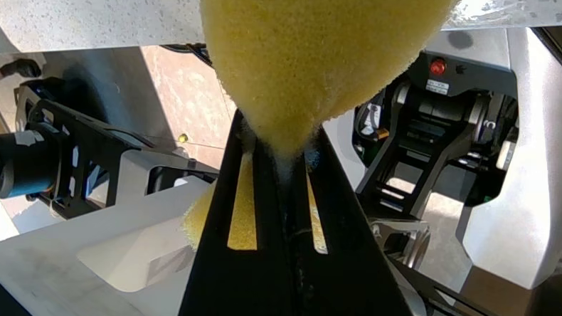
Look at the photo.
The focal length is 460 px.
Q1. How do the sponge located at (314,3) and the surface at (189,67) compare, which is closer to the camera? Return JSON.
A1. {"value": "sponge located at (314,3)"}

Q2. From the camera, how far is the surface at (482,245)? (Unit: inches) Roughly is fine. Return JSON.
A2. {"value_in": 42}

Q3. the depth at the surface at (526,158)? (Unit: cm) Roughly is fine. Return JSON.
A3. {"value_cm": 90}

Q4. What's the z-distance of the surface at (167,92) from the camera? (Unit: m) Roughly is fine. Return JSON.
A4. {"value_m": 1.87}

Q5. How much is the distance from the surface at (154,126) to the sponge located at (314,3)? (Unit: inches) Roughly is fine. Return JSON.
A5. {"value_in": 81}

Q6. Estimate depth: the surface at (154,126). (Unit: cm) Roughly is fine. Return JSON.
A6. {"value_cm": 205}

